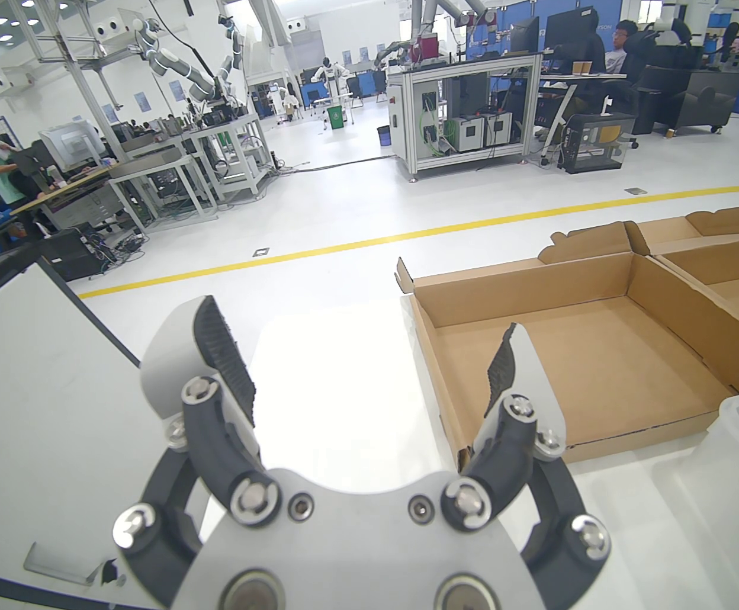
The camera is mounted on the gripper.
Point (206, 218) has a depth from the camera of 3.11 m.
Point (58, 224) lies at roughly 2.50 m from the camera.
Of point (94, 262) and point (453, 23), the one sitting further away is point (453, 23).
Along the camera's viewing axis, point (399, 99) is 2.63 m out.
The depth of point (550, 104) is 2.65 m.
